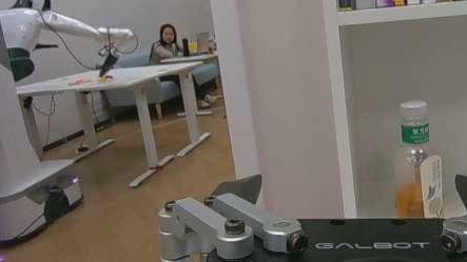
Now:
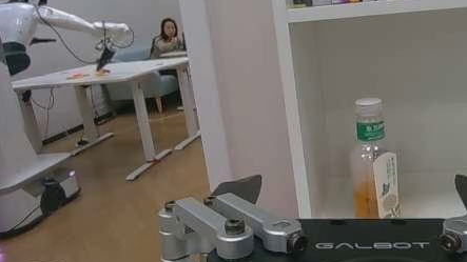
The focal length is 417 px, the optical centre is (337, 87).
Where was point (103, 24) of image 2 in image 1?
[108, 30]
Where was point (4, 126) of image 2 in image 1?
[8, 133]
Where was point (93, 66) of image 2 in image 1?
[95, 72]
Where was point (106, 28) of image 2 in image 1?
[111, 34]
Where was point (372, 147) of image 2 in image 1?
[417, 150]
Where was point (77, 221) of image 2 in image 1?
[81, 229]
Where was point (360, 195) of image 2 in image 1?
[403, 198]
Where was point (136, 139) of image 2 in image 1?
[137, 145]
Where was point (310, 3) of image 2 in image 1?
[354, 7]
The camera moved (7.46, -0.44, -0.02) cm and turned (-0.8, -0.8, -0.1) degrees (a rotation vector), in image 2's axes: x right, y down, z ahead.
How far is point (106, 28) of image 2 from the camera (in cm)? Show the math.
In image 1: (111, 34)
Lens distortion: small
Corrected for the turn = (111, 34) rotated by (0.8, 0.8, 0.1) degrees = (118, 28)
Disparity in x = 118 - 106 = 12 px
Pixels from centre = 118 - 337 = -219 px
Depth = (focal length · move right - pixels from centre · move ahead) / disparity = (417 · 7.46 - (-219) · (-0.02)) / 12 = (3110.82 - 4.38) / 12 = 3106.44 / 12 = 258.9 cm
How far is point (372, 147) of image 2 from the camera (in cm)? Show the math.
In image 1: (417, 150)
Lens distortion: small
Corrected for the turn = (417, 150) rotated by (0.8, 0.8, 0.1) degrees = (423, 144)
Disparity in x = 423 - 372 = 51 px
Pixels from centre = 423 - 337 = 86 px
Depth = (focal length · move right - pixels from centre · move ahead) / disparity = (417 · 7.46 - 86 · (-0.02)) / 51 = (3110.82 - (-1.72)) / 51 = 3112.54 / 51 = 61.0 cm
